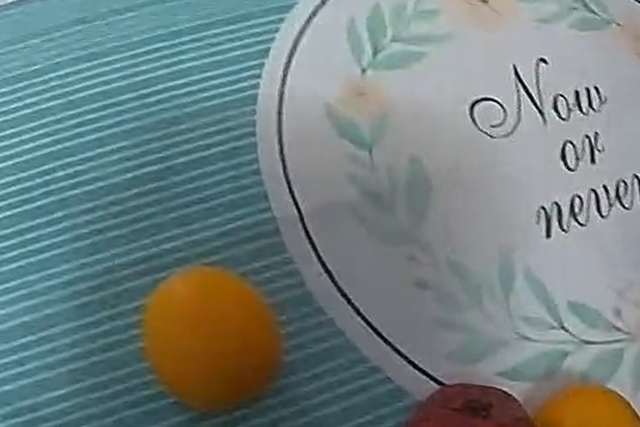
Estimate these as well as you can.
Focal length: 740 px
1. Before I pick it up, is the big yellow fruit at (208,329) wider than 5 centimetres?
No
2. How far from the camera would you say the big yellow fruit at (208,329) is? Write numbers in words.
Seventeen centimetres
